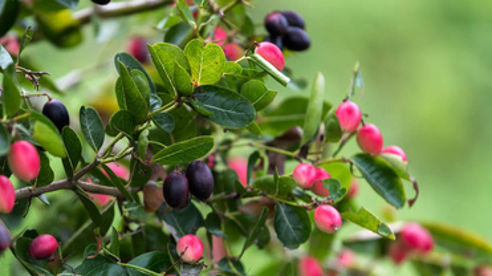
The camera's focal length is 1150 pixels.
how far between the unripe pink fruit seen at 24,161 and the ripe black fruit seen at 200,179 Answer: 3.6 inches.
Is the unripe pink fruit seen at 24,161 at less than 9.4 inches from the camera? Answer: Nope.
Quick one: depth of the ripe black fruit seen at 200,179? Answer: 21.3 inches.
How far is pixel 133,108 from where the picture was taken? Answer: 21.2 inches.
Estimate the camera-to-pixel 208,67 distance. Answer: 20.9 inches.
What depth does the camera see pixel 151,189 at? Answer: 23.1 inches.
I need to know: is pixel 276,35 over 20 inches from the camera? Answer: Yep.
